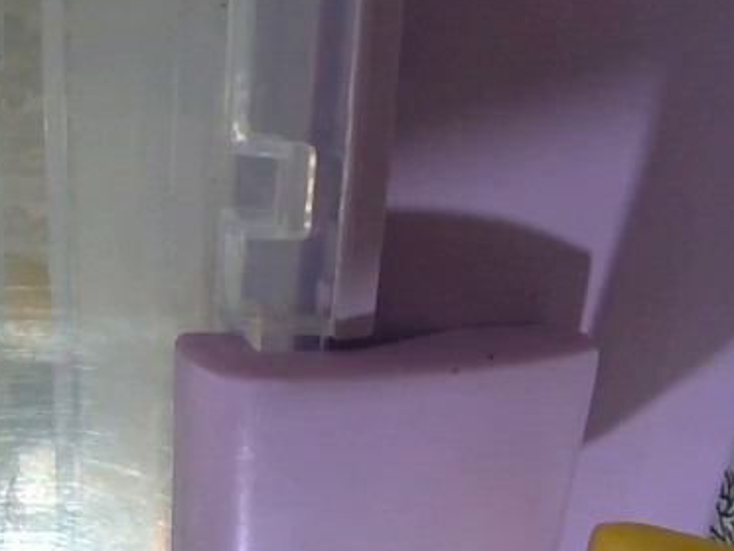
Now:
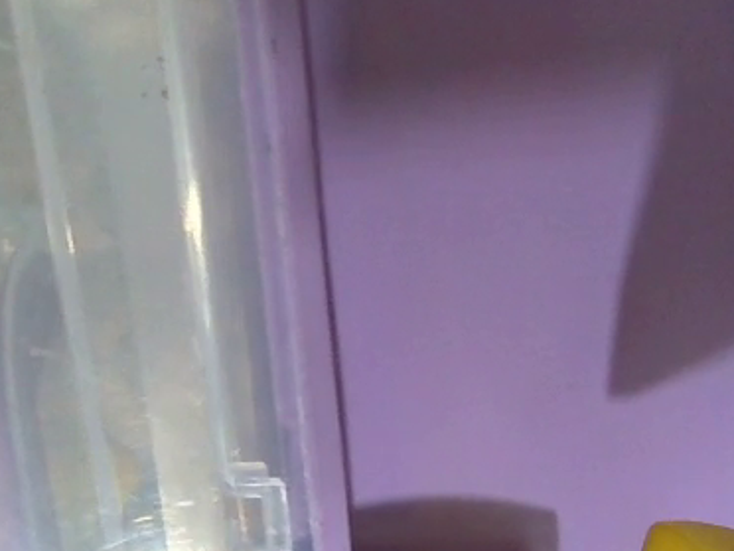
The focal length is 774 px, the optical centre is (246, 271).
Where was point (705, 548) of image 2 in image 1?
on the gripper
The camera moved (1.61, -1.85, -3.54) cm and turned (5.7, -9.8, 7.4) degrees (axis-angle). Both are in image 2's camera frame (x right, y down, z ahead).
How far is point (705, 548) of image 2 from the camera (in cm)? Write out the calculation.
In image 1: it moves with the camera, so can't triangulate
Depth ≈ 8.2 cm
